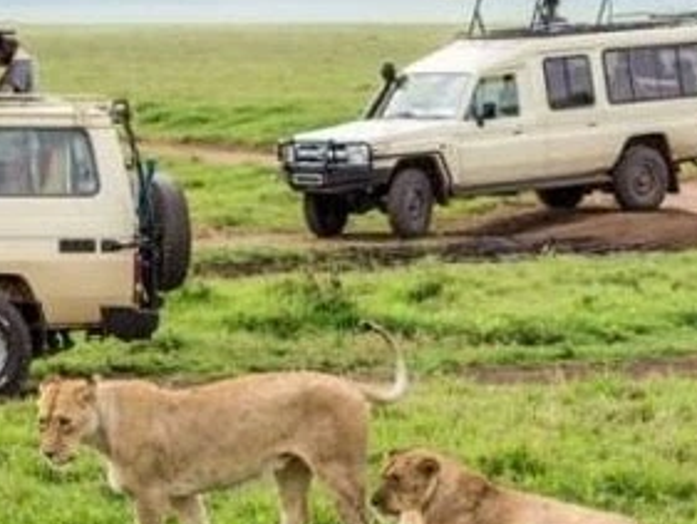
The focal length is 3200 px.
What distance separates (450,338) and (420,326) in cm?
51

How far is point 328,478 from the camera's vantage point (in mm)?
15088

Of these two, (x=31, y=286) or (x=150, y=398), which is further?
(x=31, y=286)

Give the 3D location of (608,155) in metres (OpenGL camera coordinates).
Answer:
(2.80, 1.14, -34.40)

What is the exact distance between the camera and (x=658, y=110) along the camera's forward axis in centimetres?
3472

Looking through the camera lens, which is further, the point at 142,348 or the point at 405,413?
the point at 142,348

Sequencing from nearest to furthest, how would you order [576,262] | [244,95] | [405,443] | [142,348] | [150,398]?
[150,398] → [405,443] → [142,348] → [576,262] → [244,95]

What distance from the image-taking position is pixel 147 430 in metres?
14.9

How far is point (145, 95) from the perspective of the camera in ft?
210

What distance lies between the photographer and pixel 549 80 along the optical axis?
34.1 m

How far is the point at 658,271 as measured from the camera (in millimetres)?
28845

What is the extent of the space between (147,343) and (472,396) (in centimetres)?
400

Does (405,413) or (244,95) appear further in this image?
(244,95)

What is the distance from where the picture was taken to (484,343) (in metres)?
24.3

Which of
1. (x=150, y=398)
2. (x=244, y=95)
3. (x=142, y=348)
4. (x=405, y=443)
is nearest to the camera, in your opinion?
(x=150, y=398)

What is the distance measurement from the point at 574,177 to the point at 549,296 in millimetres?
7557

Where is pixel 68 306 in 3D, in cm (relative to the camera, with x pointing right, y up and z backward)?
(-184, -29, -2102)

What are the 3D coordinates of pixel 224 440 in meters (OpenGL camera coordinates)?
(-0.58, -0.83, -14.91)

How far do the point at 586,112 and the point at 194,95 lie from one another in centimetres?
3020

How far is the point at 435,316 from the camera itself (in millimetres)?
25234

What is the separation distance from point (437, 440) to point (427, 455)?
117 inches

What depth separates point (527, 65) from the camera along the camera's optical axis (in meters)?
33.8

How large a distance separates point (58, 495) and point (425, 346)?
25.0ft
